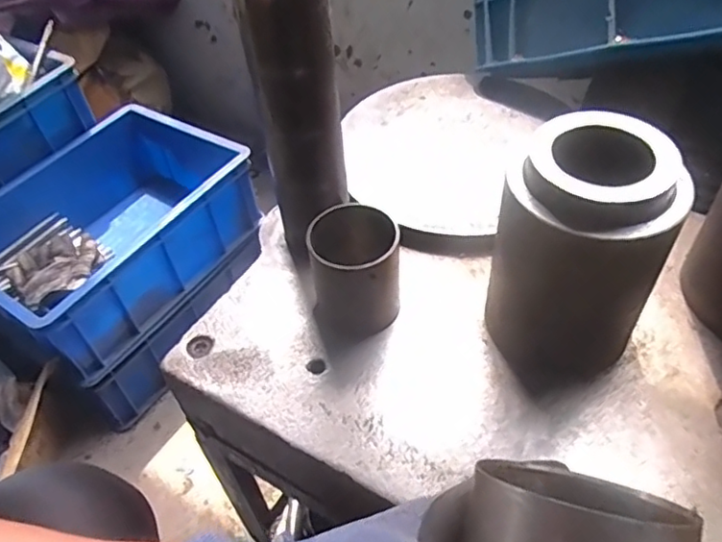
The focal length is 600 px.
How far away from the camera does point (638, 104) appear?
684 millimetres

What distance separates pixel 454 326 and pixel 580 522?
1.017ft

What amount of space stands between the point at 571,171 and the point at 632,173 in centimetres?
3.3

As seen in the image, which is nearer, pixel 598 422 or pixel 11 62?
pixel 598 422

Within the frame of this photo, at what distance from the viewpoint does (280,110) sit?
17.92 inches

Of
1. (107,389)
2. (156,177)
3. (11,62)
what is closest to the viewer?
(107,389)

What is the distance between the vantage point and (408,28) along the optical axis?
104.9 cm

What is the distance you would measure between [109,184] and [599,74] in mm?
806

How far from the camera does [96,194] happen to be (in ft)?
3.390

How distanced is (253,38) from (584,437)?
363 mm

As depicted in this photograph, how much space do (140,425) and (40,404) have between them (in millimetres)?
161

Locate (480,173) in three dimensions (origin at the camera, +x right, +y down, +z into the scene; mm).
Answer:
(116, -95, 579)

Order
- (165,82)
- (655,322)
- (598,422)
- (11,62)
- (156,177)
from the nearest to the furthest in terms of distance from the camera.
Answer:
1. (598,422)
2. (655,322)
3. (11,62)
4. (156,177)
5. (165,82)

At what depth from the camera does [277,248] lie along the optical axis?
565mm

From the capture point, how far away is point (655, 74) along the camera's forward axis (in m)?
0.653

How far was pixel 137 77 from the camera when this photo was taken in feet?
4.210

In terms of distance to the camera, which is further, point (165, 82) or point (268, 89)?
point (165, 82)

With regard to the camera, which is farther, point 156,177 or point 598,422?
point 156,177

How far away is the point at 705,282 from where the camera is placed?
1.561ft

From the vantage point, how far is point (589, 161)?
1.186 feet

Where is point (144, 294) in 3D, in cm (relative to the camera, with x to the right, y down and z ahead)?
(-31.4, 3.4, 86.7)

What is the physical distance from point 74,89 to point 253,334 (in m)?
0.685

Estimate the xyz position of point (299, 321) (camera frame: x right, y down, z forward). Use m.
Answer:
(-0.053, 0.043, 0.512)
